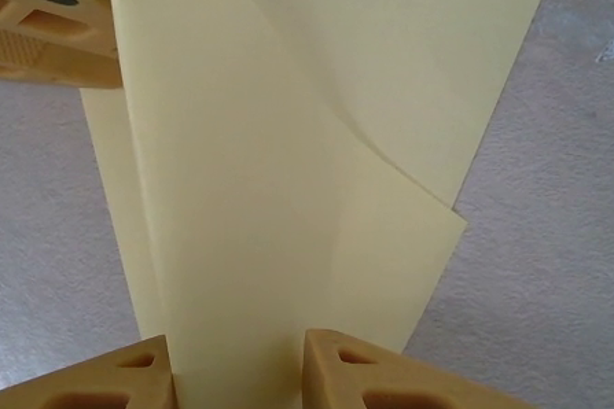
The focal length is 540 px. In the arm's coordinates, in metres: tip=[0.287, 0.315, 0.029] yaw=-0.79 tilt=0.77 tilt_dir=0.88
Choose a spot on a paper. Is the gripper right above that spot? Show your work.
Paper: pixel (285, 229)
Spot straight below the gripper: (252, 354)
Offset right in the picture ≈ 0.006 m
Offset up in the picture ≈ 0.024 m
Picture right, in the arm's axes = (cos(yaw), sin(yaw)) = (cos(-0.79), sin(-0.79)) = (0.704, -0.710)
Picture up, in the arm's axes = (-sin(yaw), cos(yaw)) = (0.710, 0.704)
Move = offset right * picture right + offset up * picture up = 0.006 * (0.704, -0.710) + 0.024 * (0.710, 0.704) = (0.021, 0.013) m
Target = tip + move = (0.287, 0.315) + (0.021, 0.013) = (0.308, 0.328) m
Distance to move = sqrt(0.021^2 + 0.013^2) = 0.025 m
Lined up (within 0.02 m)? 0.025 >= 0.02, so no
